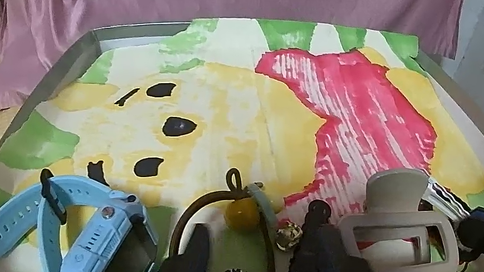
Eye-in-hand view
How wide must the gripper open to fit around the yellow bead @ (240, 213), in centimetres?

1.7 centimetres.

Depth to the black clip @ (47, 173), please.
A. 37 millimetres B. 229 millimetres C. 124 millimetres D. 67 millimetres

C.

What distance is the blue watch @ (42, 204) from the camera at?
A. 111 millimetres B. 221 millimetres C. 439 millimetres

A.

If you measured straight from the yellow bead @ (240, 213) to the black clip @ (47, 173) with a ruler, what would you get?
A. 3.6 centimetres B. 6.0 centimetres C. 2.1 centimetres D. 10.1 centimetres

D.

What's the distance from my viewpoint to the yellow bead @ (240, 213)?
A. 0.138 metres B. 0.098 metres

A.

